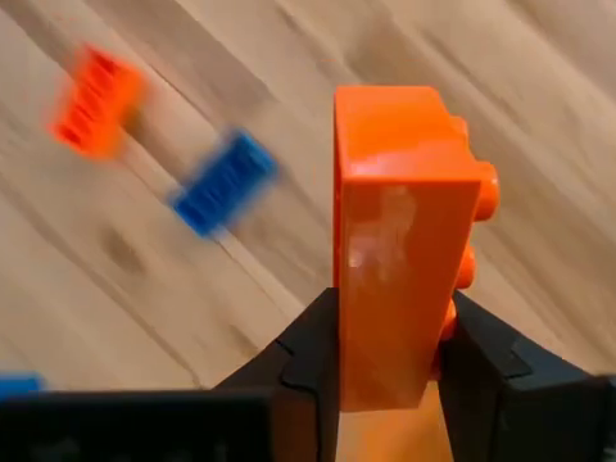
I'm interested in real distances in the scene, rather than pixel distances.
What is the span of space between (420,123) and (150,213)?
0.26m

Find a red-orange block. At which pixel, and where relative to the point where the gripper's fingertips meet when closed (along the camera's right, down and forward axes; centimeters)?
[394,238], offset (-0.7, -1.8, -4.3)

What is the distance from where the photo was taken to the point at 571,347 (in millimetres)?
242

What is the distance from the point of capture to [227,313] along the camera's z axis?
288 millimetres

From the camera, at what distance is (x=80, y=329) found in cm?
31.2

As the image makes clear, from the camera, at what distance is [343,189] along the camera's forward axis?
6.2 cm

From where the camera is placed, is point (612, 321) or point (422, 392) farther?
point (612, 321)

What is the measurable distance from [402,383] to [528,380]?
0.110ft

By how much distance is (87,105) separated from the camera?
278 millimetres

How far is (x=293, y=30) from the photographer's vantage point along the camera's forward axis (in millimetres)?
271

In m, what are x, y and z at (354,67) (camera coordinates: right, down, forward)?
(0.030, -0.105, 0.264)

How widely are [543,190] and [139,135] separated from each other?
0.880 ft

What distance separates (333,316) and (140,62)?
0.27 metres

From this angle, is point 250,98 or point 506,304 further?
point 250,98

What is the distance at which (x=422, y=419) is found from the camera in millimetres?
259

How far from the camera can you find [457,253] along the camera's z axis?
6.6 cm

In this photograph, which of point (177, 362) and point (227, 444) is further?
point (177, 362)

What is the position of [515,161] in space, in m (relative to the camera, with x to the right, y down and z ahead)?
(0.128, -0.043, 0.245)
